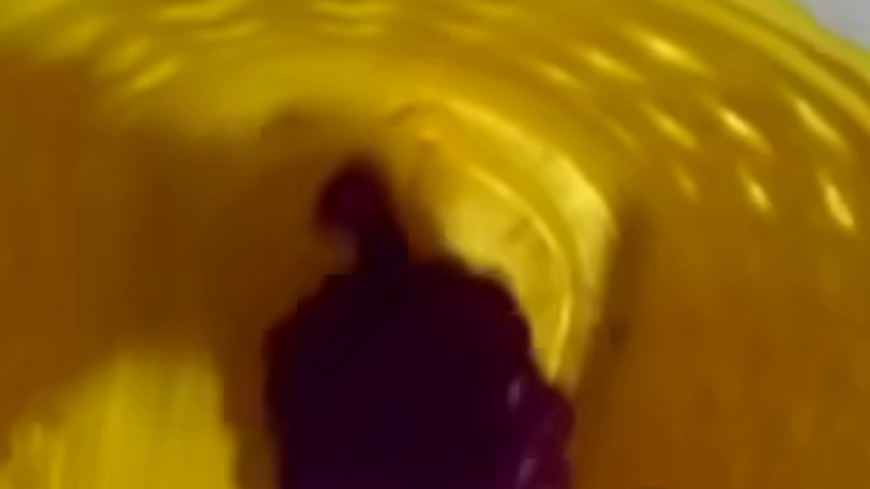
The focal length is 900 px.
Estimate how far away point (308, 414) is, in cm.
18.7
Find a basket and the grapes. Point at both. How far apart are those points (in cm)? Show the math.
Basket: at (806, 321), depth ~ 16.5 cm
Grapes: at (418, 483), depth ~ 18.2 cm
Gap in the image plane ~ 8.6 cm
Depth gap = 18.2 - 16.5 = 1.7 cm
Straight-line distance = sqrt(gap in the image plane**2 + depth gap**2) = sqrt(8.6**2 + 1.7**2) = 8.8 cm
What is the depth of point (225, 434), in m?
0.233
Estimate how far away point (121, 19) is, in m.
0.135
